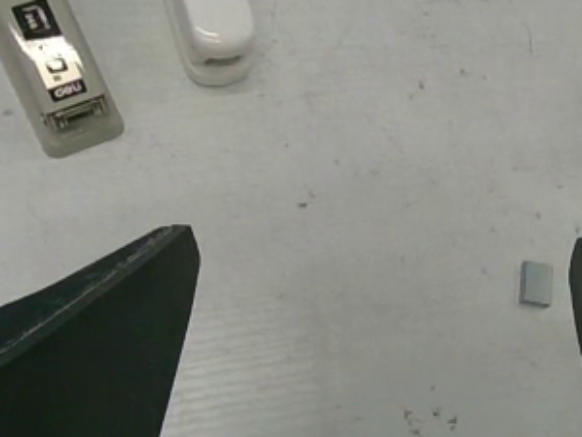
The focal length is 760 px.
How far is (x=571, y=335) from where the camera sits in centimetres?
32.1

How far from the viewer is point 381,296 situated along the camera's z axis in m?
0.318

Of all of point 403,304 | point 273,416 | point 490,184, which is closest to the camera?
point 273,416

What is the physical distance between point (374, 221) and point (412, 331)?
5.0 cm

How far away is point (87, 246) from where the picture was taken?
0.311 m

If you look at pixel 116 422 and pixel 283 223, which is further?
pixel 283 223

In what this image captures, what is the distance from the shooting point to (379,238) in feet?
1.071

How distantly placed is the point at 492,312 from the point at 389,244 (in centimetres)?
5.3

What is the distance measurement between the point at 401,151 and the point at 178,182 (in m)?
0.098

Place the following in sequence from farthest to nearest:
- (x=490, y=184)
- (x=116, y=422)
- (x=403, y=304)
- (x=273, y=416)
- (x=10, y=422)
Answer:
(x=490, y=184) > (x=403, y=304) > (x=273, y=416) > (x=116, y=422) > (x=10, y=422)

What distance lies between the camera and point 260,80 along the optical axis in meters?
0.346

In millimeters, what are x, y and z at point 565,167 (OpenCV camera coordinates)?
(131, -24, 350)

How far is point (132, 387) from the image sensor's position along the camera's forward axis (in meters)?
0.125

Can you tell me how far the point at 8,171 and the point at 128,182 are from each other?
45 millimetres

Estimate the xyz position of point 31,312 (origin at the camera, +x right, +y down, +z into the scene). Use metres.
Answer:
(-0.033, 0.012, 0.106)

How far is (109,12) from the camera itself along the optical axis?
0.348 meters

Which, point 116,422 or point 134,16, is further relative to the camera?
point 134,16

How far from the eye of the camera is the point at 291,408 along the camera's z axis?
299mm

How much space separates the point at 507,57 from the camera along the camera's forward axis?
1.209ft

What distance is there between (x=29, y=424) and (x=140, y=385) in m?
0.035

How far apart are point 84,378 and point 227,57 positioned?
22.8cm

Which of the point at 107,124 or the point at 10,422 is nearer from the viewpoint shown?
the point at 10,422

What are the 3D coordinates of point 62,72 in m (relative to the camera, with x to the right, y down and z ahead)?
(-0.084, -0.055, 0.297)
